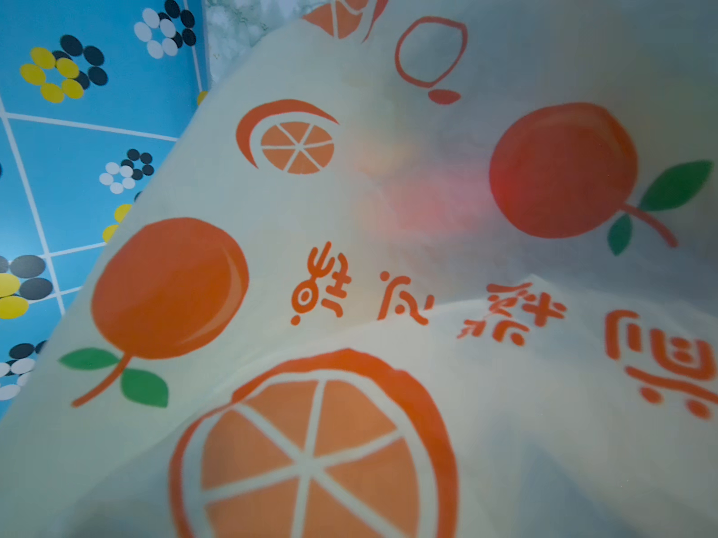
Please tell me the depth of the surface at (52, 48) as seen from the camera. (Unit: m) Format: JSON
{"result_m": 0.300}
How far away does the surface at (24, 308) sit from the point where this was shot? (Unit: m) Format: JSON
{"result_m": 0.363}
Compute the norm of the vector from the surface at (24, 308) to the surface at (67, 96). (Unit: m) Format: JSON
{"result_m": 0.240}
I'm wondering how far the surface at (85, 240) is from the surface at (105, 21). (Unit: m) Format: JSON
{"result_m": 0.238}
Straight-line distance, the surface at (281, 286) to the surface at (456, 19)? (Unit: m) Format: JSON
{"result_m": 0.128}
